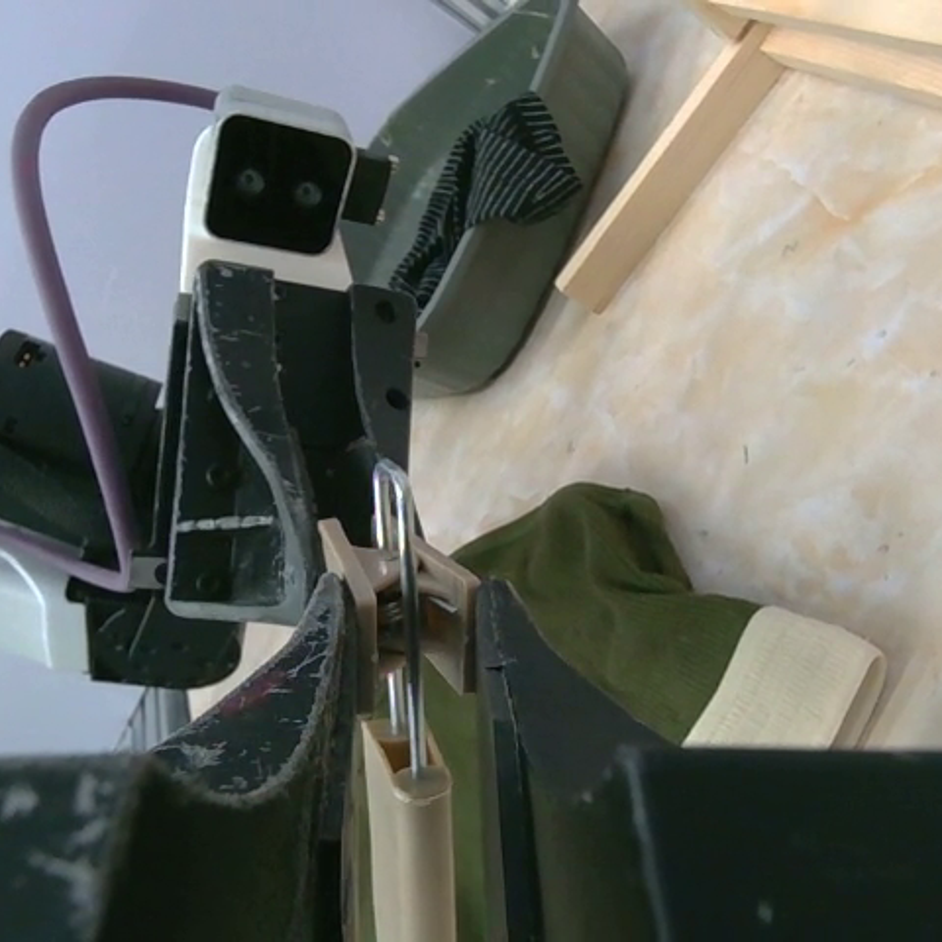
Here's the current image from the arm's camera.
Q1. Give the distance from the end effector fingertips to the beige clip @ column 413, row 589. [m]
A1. Around 0.004 m

